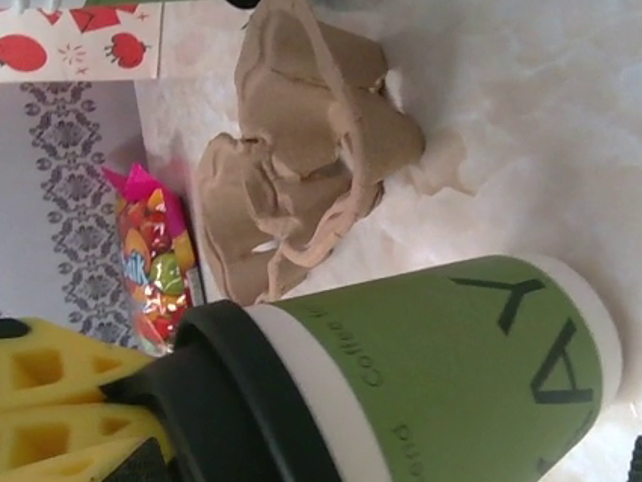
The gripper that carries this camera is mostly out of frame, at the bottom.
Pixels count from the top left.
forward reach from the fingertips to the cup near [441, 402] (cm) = 3.3
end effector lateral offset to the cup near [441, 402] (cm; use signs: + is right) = 1.0
